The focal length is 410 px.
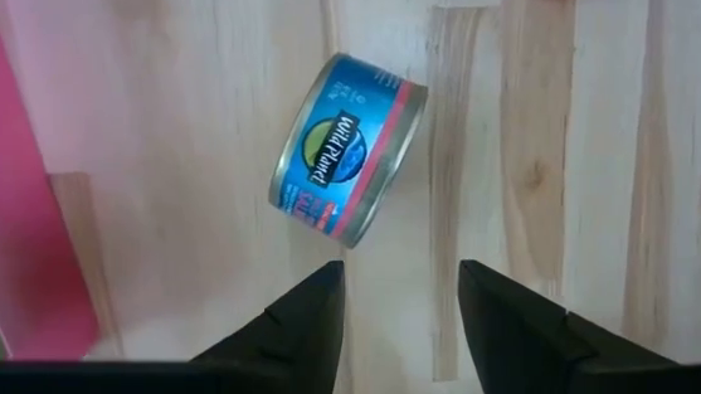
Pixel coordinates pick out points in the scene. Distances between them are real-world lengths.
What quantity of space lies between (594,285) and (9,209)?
0.337m

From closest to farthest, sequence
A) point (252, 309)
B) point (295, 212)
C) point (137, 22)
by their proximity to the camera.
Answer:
point (295, 212)
point (137, 22)
point (252, 309)

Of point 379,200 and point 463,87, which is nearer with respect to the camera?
point 379,200

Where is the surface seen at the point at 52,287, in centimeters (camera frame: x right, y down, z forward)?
(-16.0, 4.9, 22.4)

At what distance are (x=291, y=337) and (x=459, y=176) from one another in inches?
7.77

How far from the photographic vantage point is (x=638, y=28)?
0.228 m

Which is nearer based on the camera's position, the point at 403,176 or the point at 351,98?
the point at 351,98

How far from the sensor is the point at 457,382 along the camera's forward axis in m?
0.272

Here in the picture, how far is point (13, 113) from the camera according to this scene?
22.2 cm

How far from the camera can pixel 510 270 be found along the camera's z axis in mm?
257

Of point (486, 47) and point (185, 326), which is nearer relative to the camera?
point (486, 47)

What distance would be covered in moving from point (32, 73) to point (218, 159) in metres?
0.107

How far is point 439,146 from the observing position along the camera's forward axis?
0.787 feet

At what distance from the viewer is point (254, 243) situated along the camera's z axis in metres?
0.250

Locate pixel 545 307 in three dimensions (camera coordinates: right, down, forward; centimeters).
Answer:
(3.7, 2.1, 7.5)

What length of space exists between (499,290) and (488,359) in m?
0.016

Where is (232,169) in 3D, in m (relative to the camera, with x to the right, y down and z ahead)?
(-0.068, -0.016, 0.240)

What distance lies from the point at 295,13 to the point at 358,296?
0.170m

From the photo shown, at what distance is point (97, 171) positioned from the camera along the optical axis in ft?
0.782

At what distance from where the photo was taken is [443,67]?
0.757 feet

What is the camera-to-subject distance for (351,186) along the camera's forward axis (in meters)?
0.160

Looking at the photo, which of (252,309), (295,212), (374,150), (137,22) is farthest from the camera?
(252,309)

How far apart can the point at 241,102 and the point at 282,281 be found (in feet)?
0.359
